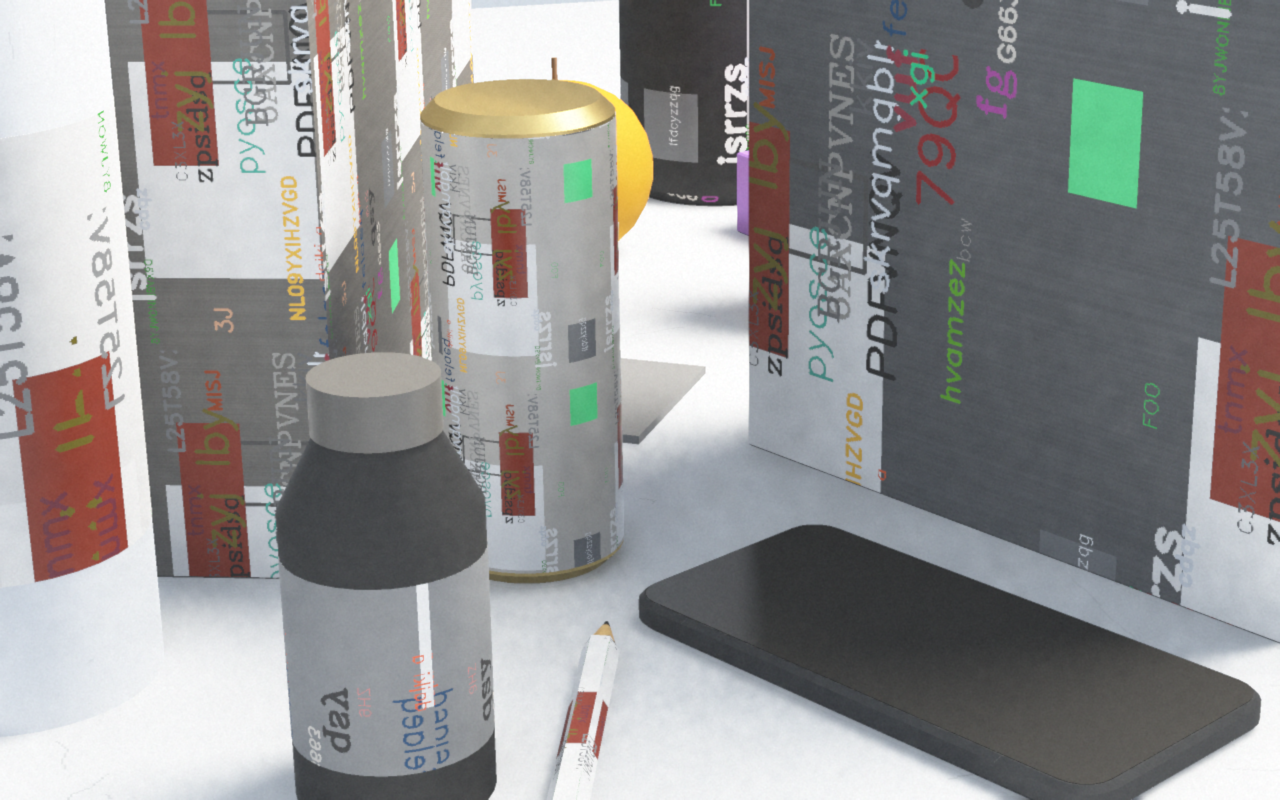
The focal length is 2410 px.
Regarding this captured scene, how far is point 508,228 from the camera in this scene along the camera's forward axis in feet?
2.092

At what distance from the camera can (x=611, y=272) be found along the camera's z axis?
659 mm

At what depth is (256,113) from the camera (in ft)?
2.087

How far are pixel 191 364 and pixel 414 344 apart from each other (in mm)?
143

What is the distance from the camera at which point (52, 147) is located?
1.834 feet

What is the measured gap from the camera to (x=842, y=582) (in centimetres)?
65.5

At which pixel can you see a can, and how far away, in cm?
(529, 315), 64.6 cm

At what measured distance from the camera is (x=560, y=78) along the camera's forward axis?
1.289 meters

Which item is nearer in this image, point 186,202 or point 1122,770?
point 1122,770

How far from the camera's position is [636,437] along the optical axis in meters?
0.777

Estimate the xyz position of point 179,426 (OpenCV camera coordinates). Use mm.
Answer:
(-128, 7, 668)

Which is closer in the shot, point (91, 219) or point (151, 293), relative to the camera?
point (91, 219)

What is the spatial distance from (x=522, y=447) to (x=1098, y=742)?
0.180 metres

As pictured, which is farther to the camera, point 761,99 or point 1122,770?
point 761,99

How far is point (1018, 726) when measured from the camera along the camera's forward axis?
57.6 cm

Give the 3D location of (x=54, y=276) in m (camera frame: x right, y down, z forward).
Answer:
(-0.138, -0.029, 0.567)

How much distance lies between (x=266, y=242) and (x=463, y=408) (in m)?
0.070

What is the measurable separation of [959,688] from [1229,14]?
0.180 m
